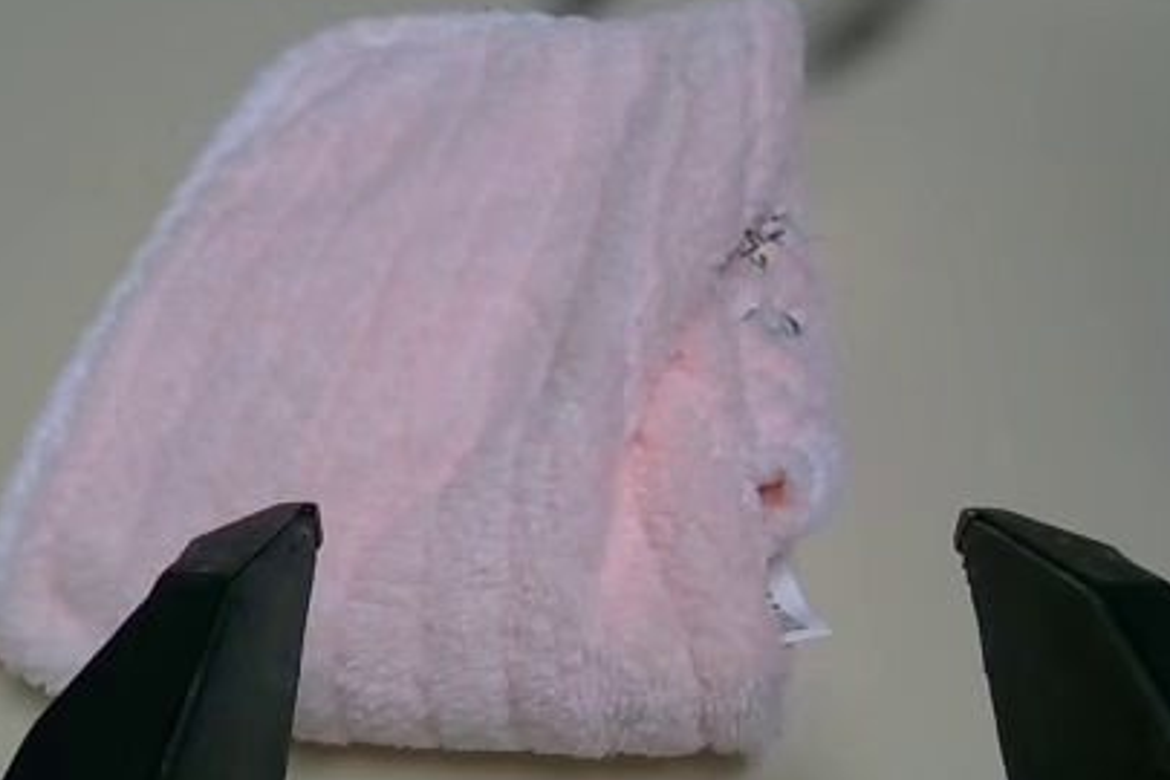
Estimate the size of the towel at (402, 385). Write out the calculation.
True size ≈ 14.9 cm
Endpoints: (49, 397), (825, 371)
Size in the image = √((825 − 49)² + (397 − 371)²) = 776 px
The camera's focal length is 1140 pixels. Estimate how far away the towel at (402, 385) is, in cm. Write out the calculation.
Distance from the camera = focal length × true size ÷ size in the image = 1140 × 14.9 ÷ 776 = 21.9 cm
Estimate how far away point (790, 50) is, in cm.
24.7
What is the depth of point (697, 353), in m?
0.20
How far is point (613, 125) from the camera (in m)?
0.24
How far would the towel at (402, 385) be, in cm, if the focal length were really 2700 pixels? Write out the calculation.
Distance from the camera = focal length × true size ÷ size in the image = 2700 × 14.9 ÷ 776 = 51.8 cm
